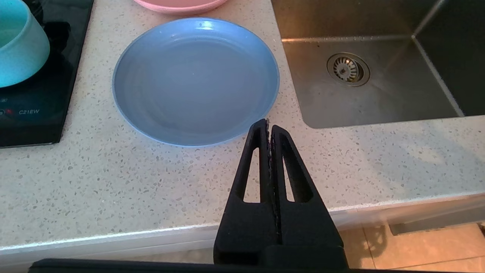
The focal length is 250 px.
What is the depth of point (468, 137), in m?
0.31
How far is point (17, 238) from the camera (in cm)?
21.8
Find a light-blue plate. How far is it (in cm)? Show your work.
Position in the image: (195, 80)
Edge pixels: (112, 85), (279, 79)
Apparent size = √((279 − 112)² + (85 − 79)²) = 167 px
Real size ≈ 19.2 cm
Distance = focal length × real size ÷ apparent size = 250 × 19.2 ÷ 167 = 28.7 cm
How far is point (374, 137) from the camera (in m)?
0.30
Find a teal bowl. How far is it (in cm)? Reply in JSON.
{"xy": [21, 44], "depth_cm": 26.4}
